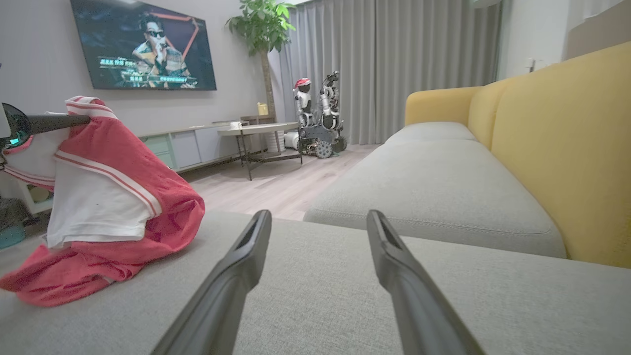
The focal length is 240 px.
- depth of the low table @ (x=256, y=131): 2.16 m.
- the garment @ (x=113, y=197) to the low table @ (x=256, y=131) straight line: 1.94 m.
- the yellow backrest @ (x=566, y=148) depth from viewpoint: 0.51 m.
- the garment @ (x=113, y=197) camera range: 0.33 m.
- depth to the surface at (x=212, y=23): 2.68 m.
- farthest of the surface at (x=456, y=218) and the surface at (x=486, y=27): The surface at (x=486, y=27).
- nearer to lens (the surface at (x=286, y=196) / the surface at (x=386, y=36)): The surface at (x=286, y=196).
